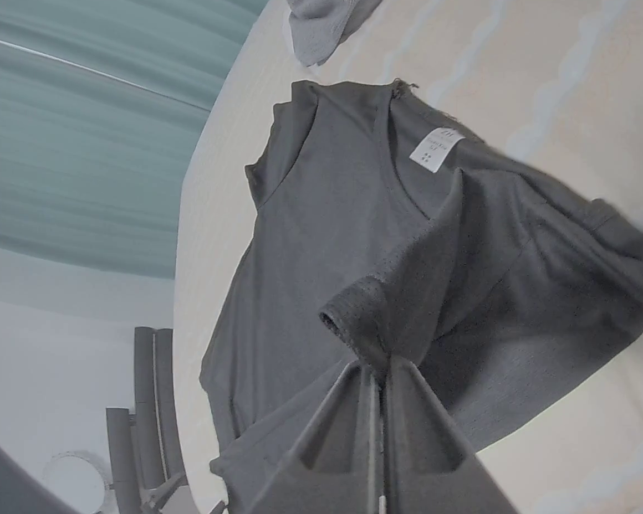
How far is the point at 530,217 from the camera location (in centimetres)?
10.8

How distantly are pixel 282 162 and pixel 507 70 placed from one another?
264mm

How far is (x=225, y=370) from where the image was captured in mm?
435

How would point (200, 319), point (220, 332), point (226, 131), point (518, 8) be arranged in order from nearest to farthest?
point (518, 8)
point (220, 332)
point (200, 319)
point (226, 131)

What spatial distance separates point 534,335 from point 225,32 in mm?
1714

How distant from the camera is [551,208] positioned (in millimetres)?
100

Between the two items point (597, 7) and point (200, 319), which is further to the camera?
point (200, 319)

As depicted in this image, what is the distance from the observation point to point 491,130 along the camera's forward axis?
0.137 metres

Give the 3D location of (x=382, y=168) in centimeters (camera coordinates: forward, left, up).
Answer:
(19.8, -4.4, 6.4)

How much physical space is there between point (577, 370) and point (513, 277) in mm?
51

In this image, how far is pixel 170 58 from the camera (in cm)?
124.1

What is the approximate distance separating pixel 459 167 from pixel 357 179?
3.93 inches

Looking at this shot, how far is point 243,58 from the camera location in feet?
2.892

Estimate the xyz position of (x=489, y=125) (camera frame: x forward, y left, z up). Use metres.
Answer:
(0.138, -0.097, 0.076)

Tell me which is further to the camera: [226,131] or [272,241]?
[226,131]

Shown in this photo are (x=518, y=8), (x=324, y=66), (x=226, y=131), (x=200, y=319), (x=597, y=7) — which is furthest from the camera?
(x=226, y=131)

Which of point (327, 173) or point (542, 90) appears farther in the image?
point (327, 173)

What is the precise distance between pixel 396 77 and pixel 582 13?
0.151 m

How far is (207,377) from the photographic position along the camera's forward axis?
522mm

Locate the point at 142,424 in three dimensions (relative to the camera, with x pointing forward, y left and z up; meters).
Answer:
(1.735, 1.250, -1.160)

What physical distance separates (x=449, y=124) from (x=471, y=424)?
17.0cm

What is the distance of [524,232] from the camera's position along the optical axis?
4.37 inches

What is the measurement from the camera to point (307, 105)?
293 mm
